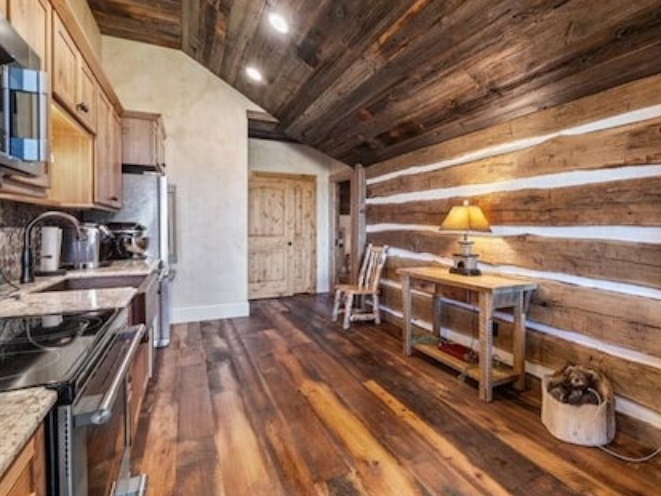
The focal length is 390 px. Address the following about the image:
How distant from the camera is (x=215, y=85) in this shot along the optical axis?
5131 mm

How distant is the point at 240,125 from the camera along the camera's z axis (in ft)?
17.3

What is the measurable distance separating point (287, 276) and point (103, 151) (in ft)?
13.1

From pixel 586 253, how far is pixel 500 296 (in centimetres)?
62

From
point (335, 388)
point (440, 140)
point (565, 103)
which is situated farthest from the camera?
point (440, 140)

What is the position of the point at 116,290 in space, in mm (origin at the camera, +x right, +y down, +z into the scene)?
(-1151, 224, 2310)

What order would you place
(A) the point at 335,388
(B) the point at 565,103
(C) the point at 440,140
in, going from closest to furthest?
(B) the point at 565,103 < (A) the point at 335,388 < (C) the point at 440,140

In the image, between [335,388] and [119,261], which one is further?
[119,261]

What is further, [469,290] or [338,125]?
[338,125]

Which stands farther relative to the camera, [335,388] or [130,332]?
[335,388]

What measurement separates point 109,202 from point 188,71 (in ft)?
8.20

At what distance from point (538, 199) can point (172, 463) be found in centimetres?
279

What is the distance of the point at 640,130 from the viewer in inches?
77.8

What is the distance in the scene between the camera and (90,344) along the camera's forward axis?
123 centimetres

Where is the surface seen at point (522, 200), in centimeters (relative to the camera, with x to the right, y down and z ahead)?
(147, -36, 277)

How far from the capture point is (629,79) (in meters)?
2.01

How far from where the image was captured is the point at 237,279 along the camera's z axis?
5.36 m

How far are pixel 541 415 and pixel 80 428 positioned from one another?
2.46 metres

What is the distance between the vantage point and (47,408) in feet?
2.87

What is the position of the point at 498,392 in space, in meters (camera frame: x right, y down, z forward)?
(1.26, 1.06, 2.78)

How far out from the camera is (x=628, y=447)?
202 centimetres

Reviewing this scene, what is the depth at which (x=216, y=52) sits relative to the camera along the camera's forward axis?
4.46 m

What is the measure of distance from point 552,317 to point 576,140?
1206 mm
